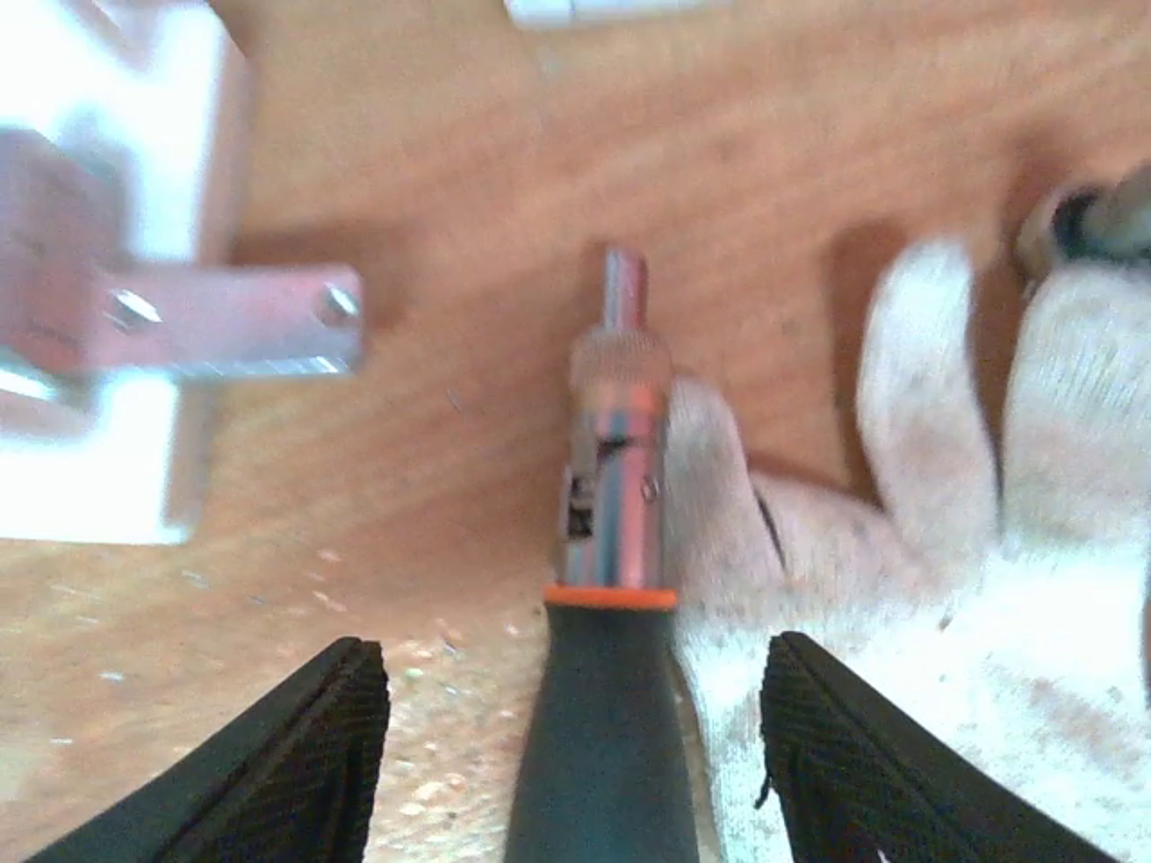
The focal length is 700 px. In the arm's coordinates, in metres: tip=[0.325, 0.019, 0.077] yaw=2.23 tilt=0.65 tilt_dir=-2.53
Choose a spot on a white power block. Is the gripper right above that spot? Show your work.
White power block: pixel (137, 85)
Going straight down, the gripper lands at: (571, 640)
Error right in the image: about -0.095 m
Error up in the image: about 0.116 m
Image right, in the arm's axes = (cos(yaw), sin(yaw)) = (cos(2.23), sin(2.23)) = (-0.612, 0.790)
Image up, in the arm's axes = (-sin(yaw), cos(yaw)) = (-0.790, -0.612)
Move = error right * image right + error up * image up = -0.095 * (-0.612, 0.790) + 0.116 * (-0.790, -0.612) = (-0.034, -0.146) m
Goal = tip + move = (0.325, 0.019) + (-0.034, -0.146) = (0.291, -0.127) m
Length of the move = sqrt((-0.034)^2 + (-0.146)^2) = 0.150 m
Lined up (within 0.02 m)? 0.150 >= 0.02, so no
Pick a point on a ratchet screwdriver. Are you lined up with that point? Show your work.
Ratchet screwdriver: pixel (601, 790)
Going straight down, the gripper lands at: (571, 640)
Error right in the image: about 0.005 m
Error up in the image: about -0.025 m
Image right, in the arm's axes = (cos(yaw), sin(yaw)) = (cos(2.23), sin(2.23)) = (-0.612, 0.790)
Image up, in the arm's axes = (-sin(yaw), cos(yaw)) = (-0.790, -0.612)
Move = error right * image right + error up * image up = 0.005 * (-0.612, 0.790) + (-0.025) * (-0.790, -0.612) = (0.017, 0.019) m
Goal = tip + move = (0.325, 0.019) + (0.017, 0.019) = (0.342, 0.038) m
Length of the move = sqrt(0.017^2 + 0.019^2) = 0.025 m
Lined up (within 0.02 m)? 0.025 >= 0.02, so no
